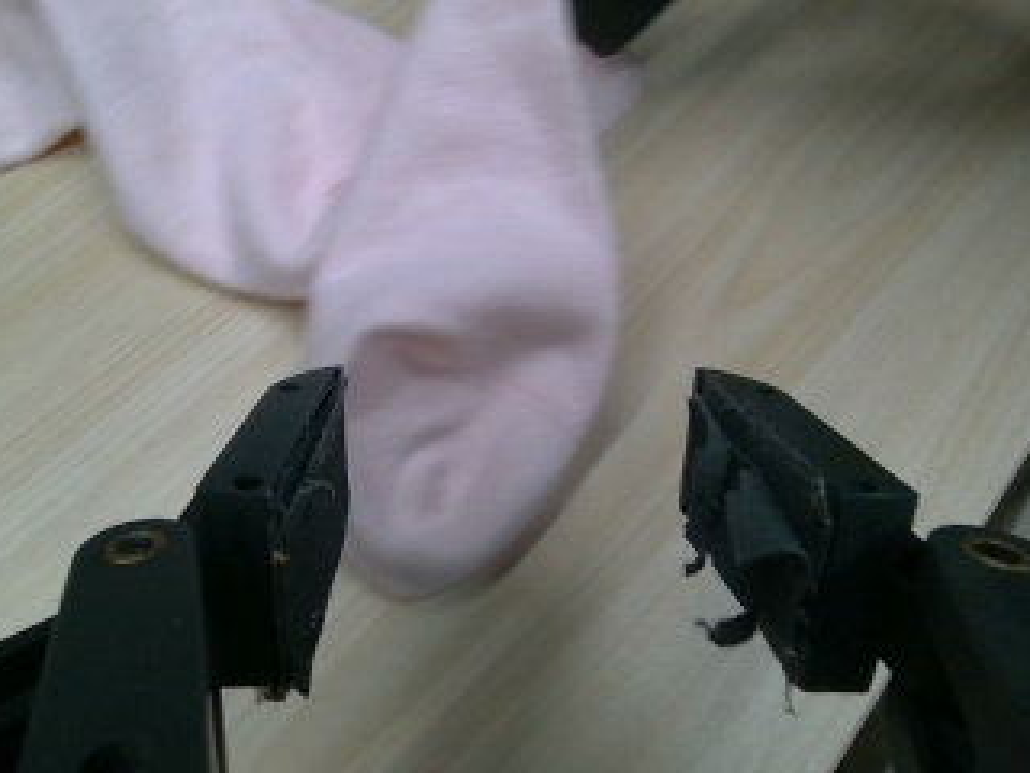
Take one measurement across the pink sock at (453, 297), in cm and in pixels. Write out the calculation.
Actual span ≈ 5.8 cm
Edges: (313, 297), (616, 297)
Span in pixels = 616 - 313 = 303 px
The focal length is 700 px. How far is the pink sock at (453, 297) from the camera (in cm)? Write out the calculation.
Depth = focal length * actual span / span in pixels = 700 * 5.8 / 303 = 13.4 cm
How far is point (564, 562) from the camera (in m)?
0.134
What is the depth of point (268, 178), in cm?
16.7
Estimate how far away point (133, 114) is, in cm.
16.4
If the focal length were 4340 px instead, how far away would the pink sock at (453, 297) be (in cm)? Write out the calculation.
Depth = focal length * actual span / span in pixels = 4340 * 5.8 / 303 = 83.1 cm
